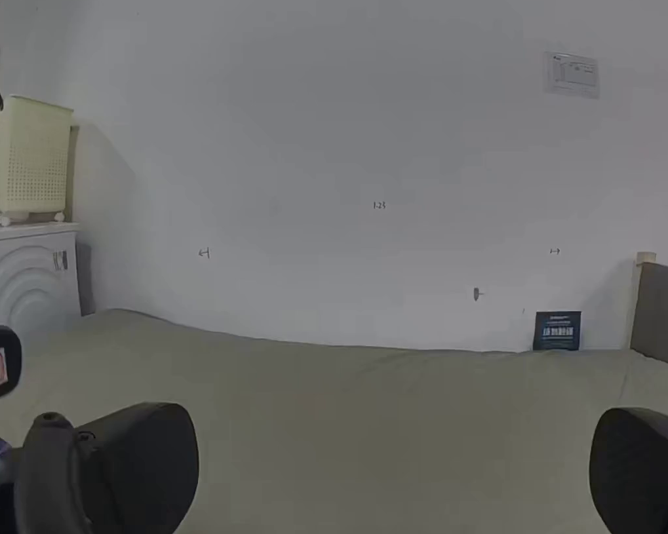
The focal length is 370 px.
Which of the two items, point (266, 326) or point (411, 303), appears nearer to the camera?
point (411, 303)

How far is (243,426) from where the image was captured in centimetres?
70.4

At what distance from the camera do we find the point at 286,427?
714 millimetres

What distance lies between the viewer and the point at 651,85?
0.923 metres

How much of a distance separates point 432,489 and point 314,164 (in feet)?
3.306

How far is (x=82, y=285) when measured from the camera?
150.3cm

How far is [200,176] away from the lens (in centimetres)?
130.2

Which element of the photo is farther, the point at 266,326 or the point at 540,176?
the point at 266,326

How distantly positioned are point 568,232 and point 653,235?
1.220 feet

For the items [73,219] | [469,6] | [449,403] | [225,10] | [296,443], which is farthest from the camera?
[73,219]

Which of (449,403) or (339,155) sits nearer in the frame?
(449,403)

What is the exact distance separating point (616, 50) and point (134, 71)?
6.345ft

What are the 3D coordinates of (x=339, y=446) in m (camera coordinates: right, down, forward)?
(0.000, 0.336, 0.653)

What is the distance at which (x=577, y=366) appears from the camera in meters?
0.929

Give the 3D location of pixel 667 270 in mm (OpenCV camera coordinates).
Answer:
(1000, 36, 819)

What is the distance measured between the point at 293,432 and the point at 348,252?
0.664m

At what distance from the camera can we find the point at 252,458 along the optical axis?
0.606 meters

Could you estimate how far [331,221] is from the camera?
1228mm

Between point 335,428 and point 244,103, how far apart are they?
1.088m

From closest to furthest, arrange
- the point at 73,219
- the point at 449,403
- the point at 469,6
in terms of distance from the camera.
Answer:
the point at 449,403
the point at 469,6
the point at 73,219

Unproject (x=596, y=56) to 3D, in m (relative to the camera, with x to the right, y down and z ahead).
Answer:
(0.926, -0.758, 0.958)

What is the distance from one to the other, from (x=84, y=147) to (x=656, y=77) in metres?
2.419

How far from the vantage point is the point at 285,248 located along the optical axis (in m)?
1.272
